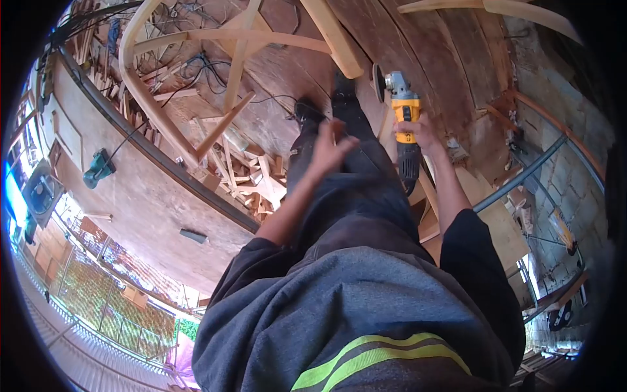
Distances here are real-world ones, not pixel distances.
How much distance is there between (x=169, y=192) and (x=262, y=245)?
17.29 inches

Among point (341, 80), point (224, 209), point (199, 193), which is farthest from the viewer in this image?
point (341, 80)

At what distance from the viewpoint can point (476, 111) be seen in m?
1.114

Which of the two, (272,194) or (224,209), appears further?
(272,194)

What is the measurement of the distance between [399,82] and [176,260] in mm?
1302

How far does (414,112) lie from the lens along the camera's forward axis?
372mm

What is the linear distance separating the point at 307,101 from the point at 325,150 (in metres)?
0.767

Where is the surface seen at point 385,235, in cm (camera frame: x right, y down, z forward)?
(11.3, 6.9, 30.5)

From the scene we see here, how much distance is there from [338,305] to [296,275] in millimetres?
49

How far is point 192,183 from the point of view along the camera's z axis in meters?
0.567

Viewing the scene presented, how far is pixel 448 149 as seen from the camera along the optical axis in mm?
1307

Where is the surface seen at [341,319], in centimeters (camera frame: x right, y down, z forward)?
(2.4, 11.5, 15.5)

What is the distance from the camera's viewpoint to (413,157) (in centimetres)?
42.7

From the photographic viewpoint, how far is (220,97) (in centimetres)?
102.5

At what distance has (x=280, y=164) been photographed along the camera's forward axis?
54.46 inches

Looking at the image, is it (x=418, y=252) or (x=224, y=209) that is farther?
(x=224, y=209)

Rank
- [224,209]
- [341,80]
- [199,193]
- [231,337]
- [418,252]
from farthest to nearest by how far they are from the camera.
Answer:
[341,80]
[224,209]
[199,193]
[418,252]
[231,337]

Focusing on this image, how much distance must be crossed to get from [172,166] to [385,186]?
67.8 centimetres

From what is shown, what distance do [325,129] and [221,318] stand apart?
0.426 m

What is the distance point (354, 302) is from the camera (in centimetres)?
14.7

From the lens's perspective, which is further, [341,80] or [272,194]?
[272,194]

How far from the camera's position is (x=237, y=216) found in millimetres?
685

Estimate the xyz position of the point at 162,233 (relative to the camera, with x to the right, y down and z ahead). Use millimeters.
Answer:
(-730, 193, 737)
